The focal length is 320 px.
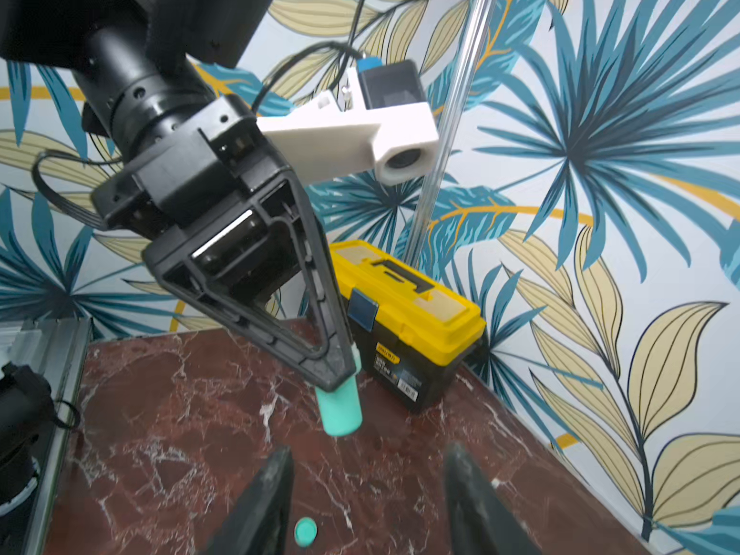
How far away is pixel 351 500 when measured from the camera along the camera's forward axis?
17.35 inches

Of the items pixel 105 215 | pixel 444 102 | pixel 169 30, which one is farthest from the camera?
pixel 444 102

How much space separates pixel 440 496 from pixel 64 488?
0.479 m

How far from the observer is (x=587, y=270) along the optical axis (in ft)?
1.889

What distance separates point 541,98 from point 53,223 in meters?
0.887

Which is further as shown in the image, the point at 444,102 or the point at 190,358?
the point at 444,102

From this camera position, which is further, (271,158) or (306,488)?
(306,488)

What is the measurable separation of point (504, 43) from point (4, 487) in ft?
3.274

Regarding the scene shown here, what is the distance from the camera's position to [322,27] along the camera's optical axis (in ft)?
1.857

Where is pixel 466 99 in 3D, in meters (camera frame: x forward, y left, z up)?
(0.765, -0.230, 0.394)

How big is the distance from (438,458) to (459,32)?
2.668 feet

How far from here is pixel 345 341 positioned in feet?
0.428

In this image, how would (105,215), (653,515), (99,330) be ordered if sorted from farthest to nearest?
(99,330), (653,515), (105,215)

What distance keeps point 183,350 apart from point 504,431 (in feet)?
2.033

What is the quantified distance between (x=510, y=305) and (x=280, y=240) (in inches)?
26.15

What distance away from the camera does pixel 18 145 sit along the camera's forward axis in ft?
1.487

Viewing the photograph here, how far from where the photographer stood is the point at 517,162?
0.675 metres

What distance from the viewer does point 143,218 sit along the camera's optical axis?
120 mm

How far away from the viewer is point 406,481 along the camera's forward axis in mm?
483

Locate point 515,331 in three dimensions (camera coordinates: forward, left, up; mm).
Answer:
(692, -310, -107)

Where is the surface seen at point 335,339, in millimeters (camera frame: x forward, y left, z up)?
(131, 14, -23)

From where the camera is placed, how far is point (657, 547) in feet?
1.660

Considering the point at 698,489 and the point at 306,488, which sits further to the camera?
the point at 698,489
